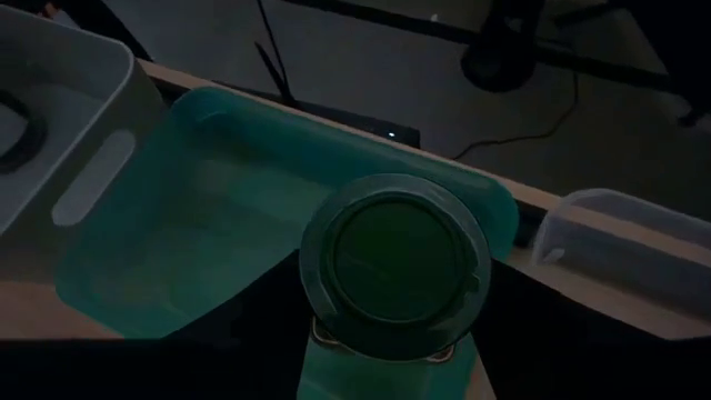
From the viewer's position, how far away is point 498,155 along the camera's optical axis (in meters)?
1.19

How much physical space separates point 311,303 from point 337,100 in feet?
4.24

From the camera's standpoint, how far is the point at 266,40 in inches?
58.23

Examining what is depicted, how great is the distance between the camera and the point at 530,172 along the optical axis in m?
1.16

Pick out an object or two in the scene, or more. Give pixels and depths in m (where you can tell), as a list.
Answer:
- lid (393, 262): 0.086 m
- clear bin (622, 233)

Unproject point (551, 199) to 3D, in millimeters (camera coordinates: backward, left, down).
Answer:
(-224, -121, -1)

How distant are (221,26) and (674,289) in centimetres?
174.3

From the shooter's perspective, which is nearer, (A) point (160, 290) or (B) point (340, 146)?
(B) point (340, 146)

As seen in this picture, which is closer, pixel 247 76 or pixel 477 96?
pixel 477 96

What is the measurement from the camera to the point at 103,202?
19.0 centimetres

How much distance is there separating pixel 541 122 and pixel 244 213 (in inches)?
48.65

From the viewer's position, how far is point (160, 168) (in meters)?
0.21

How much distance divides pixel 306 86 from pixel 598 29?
112.2 cm

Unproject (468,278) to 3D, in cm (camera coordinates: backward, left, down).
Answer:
(-8.4, -2.6, 1.8)

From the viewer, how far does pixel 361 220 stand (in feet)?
0.29

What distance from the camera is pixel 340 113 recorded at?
2.380 ft

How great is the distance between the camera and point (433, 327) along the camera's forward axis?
0.08 meters
